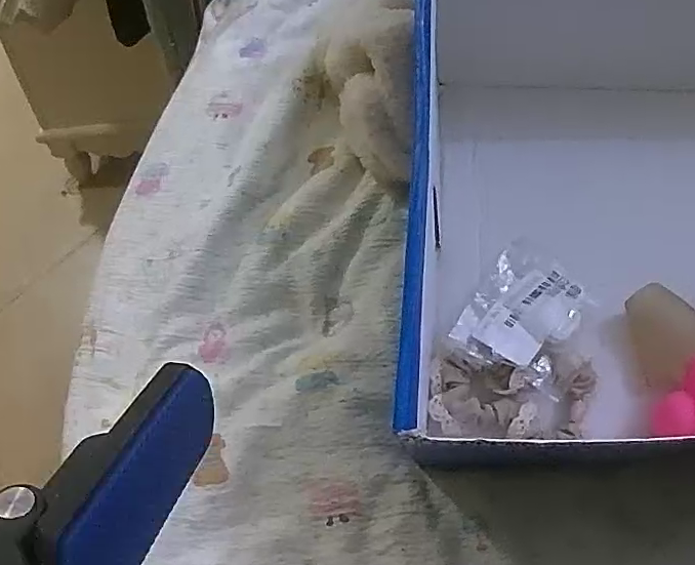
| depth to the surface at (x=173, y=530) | 26.8 centimeters |
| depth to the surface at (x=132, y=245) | 37.7 centimeters |
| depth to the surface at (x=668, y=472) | 25.4 centimeters |
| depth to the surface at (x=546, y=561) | 24.3 centimeters |
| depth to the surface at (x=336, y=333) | 32.4 centimeters |
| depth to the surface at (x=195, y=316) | 34.1 centimeters |
